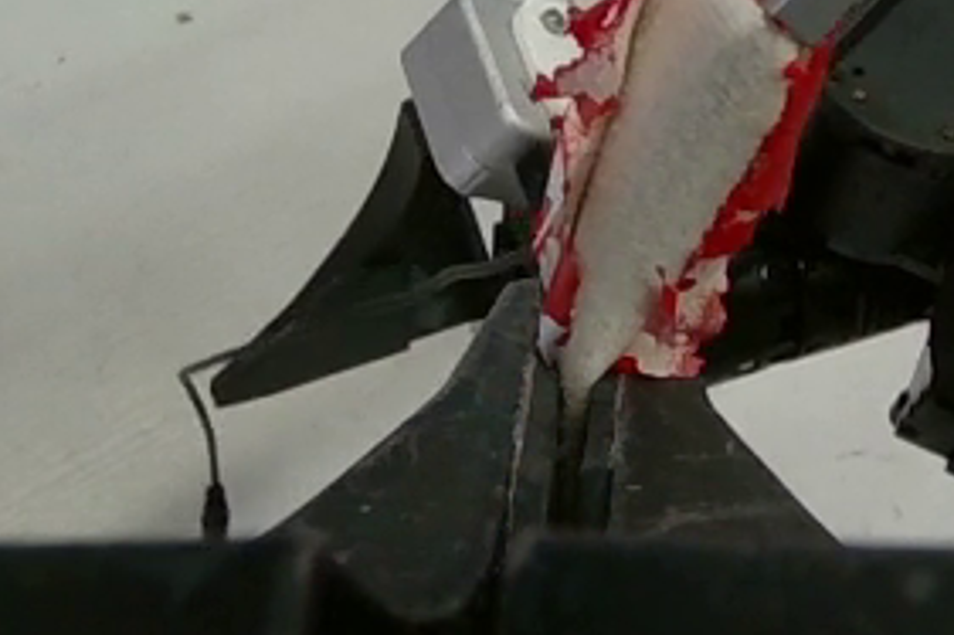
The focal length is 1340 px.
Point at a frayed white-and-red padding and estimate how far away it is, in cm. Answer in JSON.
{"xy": [684, 103], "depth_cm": 10.8}
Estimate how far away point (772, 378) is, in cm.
65.0
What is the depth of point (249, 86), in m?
0.594
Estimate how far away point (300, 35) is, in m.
0.615
